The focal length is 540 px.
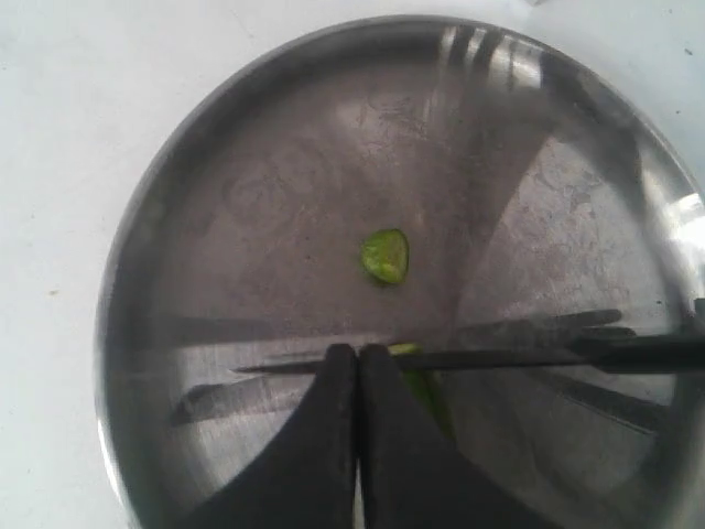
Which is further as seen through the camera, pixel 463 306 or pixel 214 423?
pixel 463 306

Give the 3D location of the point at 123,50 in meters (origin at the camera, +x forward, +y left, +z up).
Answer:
(0.223, 0.093, 0.077)

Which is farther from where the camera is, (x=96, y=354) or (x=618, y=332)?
(x=618, y=332)

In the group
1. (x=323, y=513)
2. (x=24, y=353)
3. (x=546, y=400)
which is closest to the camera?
(x=323, y=513)

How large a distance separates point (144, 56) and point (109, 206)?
0.212 feet

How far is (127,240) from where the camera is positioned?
0.645ft

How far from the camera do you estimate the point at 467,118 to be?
9.63 inches

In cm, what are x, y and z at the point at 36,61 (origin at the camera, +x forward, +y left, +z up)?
(21.5, 12.4, 7.0)

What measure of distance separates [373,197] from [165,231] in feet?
0.277

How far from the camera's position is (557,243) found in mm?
242

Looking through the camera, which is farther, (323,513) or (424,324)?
(424,324)

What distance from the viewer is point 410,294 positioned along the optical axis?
225mm

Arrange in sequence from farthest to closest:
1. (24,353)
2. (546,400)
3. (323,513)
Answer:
(546,400), (24,353), (323,513)

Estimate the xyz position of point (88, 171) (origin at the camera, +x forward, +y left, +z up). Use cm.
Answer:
(21.1, 10.1, 2.6)

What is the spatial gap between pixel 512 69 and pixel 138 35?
0.164 metres

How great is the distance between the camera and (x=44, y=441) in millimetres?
189

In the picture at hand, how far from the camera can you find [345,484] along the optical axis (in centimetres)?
6.9

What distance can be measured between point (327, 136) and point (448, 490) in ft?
0.591

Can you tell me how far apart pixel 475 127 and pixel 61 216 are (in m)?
0.174

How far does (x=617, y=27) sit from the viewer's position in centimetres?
27.5

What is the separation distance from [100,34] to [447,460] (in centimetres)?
21.9

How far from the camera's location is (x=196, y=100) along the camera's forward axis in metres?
0.224

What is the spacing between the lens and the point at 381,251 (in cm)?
21.4
